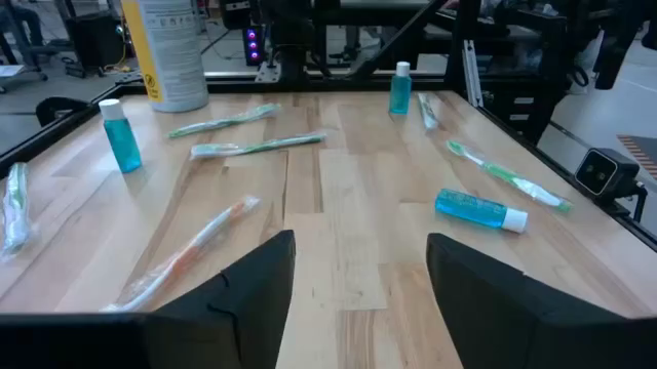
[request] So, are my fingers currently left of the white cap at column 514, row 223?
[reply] Yes
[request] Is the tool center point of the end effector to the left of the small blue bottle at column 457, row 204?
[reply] Yes
